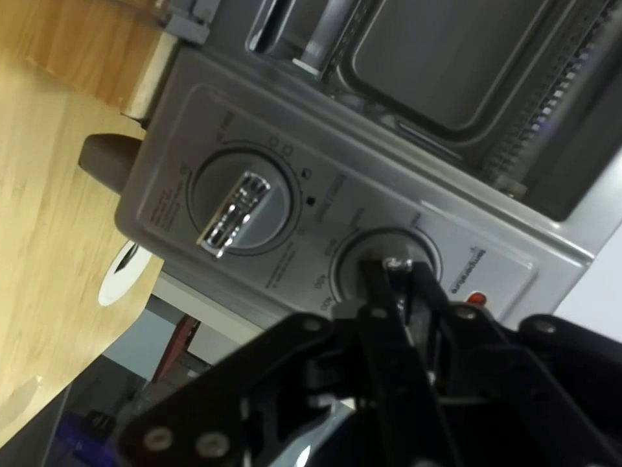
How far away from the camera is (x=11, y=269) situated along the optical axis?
0.279m

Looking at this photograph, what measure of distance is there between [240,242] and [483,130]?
26.0cm

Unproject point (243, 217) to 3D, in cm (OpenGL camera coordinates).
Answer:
(-2.3, 0.5, -16.1)

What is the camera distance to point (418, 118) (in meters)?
0.376

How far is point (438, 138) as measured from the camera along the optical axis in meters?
0.374

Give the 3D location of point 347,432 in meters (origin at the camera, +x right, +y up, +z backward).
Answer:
(0.007, -0.037, -0.088)

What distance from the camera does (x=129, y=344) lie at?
9.888 ft

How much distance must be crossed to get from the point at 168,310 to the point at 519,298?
2.927 metres

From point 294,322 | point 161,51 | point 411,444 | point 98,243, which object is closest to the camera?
point 411,444

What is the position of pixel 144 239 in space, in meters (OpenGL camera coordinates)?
(-0.066, -0.002, -0.187)

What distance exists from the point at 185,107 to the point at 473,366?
130 mm

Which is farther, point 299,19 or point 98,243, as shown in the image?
point 98,243

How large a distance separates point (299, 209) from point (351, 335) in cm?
6.3

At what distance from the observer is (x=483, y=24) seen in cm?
36.3

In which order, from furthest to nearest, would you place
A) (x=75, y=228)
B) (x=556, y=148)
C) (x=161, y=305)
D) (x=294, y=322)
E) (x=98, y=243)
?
(x=161, y=305) > (x=98, y=243) > (x=75, y=228) > (x=556, y=148) > (x=294, y=322)

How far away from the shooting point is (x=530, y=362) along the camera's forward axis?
0.099 meters

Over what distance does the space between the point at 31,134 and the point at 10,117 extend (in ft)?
0.063

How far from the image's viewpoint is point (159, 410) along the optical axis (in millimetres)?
90

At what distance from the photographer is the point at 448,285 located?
183 mm

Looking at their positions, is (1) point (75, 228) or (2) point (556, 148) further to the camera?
(1) point (75, 228)

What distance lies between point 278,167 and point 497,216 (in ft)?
0.268

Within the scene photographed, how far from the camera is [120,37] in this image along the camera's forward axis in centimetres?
16.7

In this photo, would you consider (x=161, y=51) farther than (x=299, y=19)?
No
